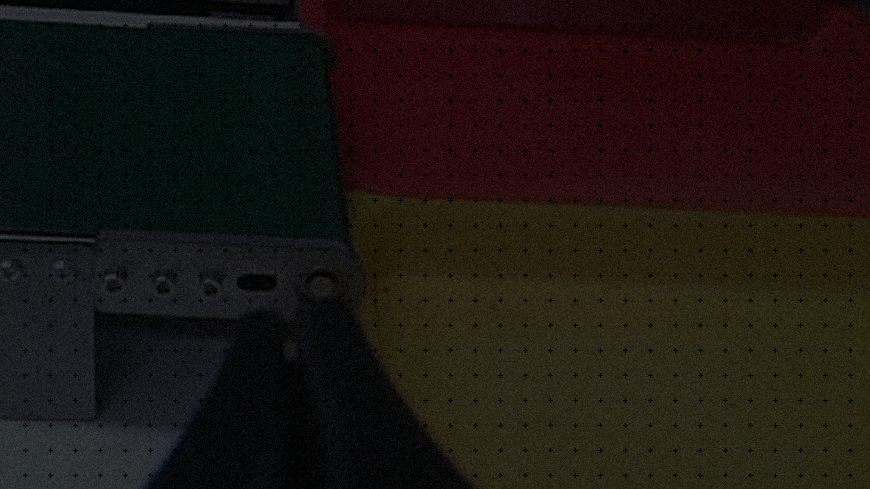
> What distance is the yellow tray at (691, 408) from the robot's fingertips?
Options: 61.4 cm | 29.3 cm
29.3 cm
